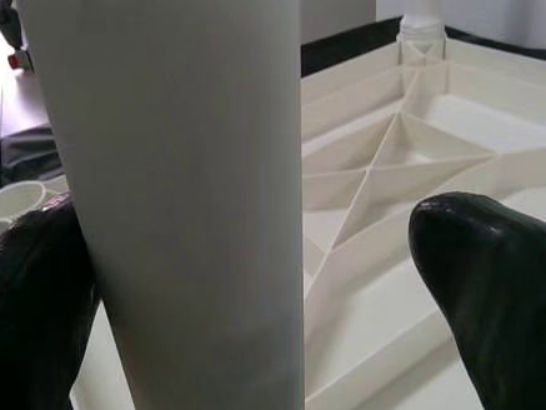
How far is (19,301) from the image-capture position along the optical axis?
6.3 centimetres

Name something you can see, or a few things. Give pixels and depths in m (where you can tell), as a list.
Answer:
- leg [178,174]: 0.064 m
- panel [404,209]

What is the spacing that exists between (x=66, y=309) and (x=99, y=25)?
0.131 ft

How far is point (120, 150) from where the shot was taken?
0.206 feet

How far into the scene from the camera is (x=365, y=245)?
0.318m

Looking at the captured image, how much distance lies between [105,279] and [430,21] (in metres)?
0.530

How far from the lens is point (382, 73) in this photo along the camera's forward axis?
51.2 centimetres

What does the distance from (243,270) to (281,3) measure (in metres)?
0.037

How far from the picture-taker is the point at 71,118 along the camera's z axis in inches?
2.48

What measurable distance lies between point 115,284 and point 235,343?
2.1 centimetres

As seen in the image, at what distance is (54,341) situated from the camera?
6.7 centimetres

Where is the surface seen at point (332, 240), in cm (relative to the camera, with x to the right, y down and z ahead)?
(3.6, 2.2, 32.1)

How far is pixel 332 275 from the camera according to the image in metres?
0.303

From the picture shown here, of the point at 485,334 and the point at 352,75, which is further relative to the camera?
the point at 352,75

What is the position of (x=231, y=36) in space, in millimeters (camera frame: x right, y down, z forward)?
(-5, -20, 59)

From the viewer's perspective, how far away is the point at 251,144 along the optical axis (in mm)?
66

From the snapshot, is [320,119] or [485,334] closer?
[485,334]

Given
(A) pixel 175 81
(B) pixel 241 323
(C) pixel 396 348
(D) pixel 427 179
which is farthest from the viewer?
(D) pixel 427 179
